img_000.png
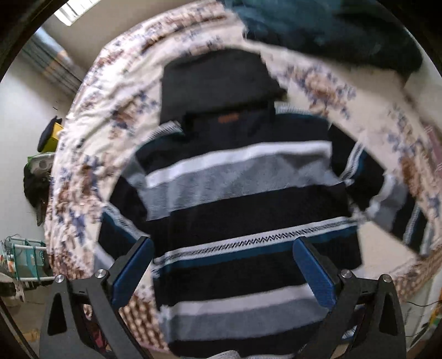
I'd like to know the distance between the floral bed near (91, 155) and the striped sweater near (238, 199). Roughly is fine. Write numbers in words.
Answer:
nineteen inches
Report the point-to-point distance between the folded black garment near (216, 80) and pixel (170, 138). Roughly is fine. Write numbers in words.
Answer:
seven inches
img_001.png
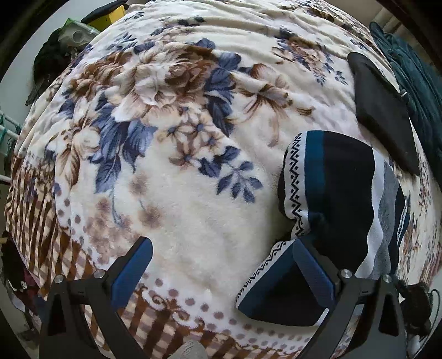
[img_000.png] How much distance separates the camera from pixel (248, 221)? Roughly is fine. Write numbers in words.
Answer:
eleven inches
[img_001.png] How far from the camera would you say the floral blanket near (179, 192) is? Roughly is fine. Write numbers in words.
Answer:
seven inches
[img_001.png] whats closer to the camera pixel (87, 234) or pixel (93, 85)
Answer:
pixel (87, 234)
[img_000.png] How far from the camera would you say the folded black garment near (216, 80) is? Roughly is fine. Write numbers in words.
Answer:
thirteen inches
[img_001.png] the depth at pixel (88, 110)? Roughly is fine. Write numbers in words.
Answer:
seven inches
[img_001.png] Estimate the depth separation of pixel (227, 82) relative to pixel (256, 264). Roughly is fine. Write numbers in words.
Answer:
one inch
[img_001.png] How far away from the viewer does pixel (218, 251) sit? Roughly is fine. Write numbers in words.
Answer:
seven inches
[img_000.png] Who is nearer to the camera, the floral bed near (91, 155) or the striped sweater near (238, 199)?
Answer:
the striped sweater
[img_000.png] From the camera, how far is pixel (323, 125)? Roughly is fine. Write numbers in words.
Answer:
eleven inches
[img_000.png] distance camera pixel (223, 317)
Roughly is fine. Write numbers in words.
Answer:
nine inches
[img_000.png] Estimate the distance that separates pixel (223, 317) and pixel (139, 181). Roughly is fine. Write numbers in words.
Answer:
twelve inches
